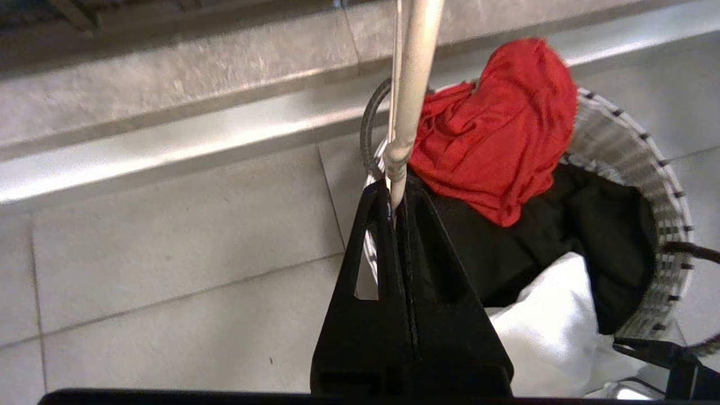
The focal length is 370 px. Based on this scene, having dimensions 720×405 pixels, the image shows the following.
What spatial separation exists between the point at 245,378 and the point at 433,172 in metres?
0.54

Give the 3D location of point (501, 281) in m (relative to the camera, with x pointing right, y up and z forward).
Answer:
(0.165, -0.084, 0.417)

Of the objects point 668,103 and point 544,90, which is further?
point 668,103

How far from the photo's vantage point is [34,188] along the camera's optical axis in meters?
0.67

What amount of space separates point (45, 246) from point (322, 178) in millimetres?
569

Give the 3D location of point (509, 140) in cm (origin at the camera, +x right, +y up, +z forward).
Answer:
(16.4, 7.3, 39.4)

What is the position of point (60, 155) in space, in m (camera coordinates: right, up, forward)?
(-0.480, 0.085, 0.588)

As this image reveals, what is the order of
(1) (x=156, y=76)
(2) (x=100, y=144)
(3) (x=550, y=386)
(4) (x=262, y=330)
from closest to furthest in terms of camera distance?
(3) (x=550, y=386)
(1) (x=156, y=76)
(2) (x=100, y=144)
(4) (x=262, y=330)

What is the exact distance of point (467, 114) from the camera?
0.41 meters

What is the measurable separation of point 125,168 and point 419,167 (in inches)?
22.25

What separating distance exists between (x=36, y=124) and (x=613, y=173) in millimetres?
776

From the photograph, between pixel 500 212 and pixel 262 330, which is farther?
pixel 262 330

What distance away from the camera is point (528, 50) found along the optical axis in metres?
0.41

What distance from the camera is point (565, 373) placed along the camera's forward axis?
0.36 metres

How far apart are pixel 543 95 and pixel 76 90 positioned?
59.5 cm

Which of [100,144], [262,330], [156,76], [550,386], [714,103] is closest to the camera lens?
[550,386]

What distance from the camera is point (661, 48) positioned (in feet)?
2.59

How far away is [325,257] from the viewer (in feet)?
2.42

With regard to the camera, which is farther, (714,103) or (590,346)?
(714,103)

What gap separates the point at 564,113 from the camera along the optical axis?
0.40m

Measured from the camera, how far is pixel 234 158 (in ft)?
2.47

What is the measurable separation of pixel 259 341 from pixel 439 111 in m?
0.54

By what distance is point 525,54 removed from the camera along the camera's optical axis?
1.327ft
